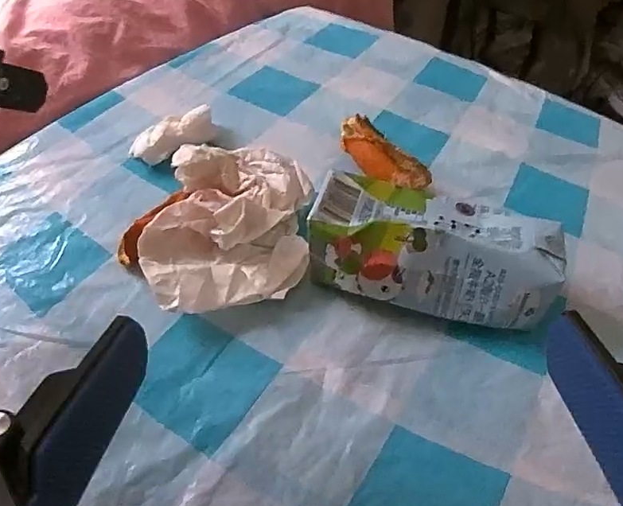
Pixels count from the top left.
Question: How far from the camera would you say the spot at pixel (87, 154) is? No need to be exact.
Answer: 303 mm

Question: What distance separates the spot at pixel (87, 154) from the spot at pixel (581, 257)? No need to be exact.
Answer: 324 mm

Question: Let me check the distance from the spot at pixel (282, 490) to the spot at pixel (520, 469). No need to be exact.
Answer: 99 mm

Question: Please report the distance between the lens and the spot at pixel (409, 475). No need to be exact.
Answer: 183 mm

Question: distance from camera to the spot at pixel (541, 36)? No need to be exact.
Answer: 1095 mm

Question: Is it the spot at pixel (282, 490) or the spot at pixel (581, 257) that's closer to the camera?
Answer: the spot at pixel (282, 490)

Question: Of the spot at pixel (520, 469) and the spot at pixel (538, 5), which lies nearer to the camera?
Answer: the spot at pixel (520, 469)

